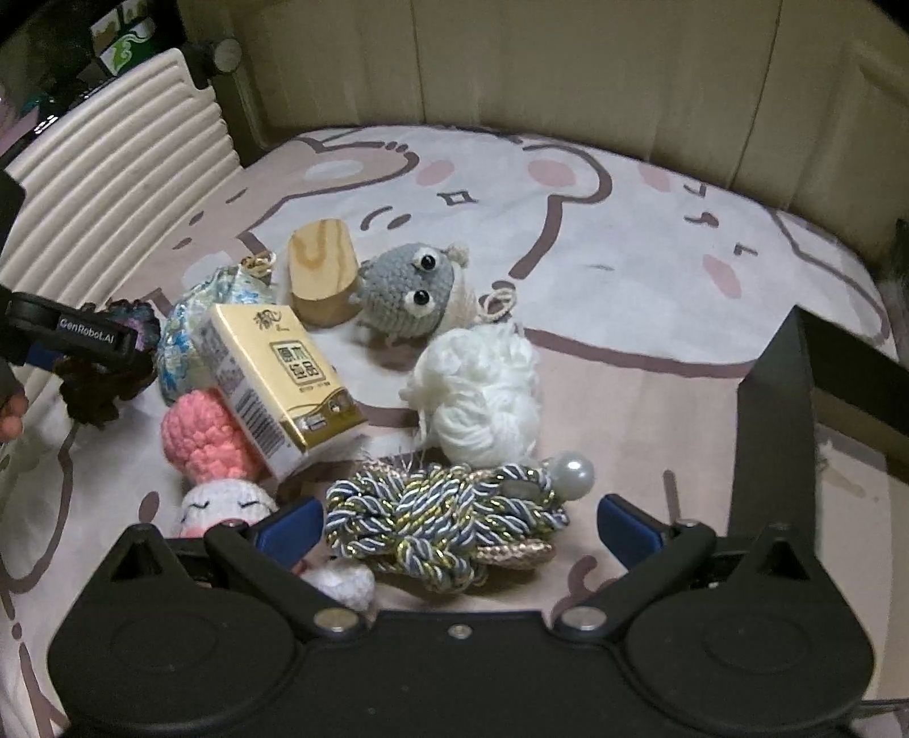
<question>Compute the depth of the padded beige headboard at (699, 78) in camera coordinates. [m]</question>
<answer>about 0.258 meters</answer>
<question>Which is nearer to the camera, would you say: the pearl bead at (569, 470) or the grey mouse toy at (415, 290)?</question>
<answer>the pearl bead</answer>
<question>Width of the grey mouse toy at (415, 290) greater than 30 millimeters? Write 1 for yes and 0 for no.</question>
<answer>1</answer>
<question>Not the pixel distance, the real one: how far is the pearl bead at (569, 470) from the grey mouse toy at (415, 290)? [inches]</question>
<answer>about 4.4 inches</answer>
